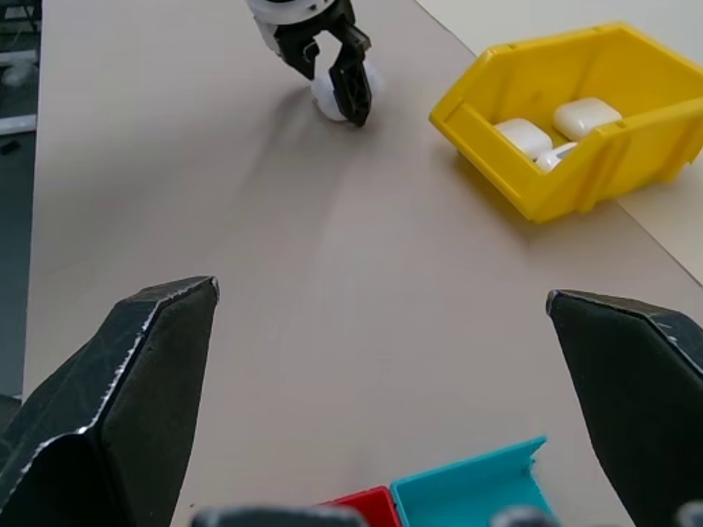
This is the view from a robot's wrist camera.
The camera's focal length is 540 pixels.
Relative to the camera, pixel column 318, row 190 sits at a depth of thirty-seven centimetres.
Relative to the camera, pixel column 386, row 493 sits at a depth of nineteen centimetres.
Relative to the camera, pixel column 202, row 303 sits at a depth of nine centimetres.
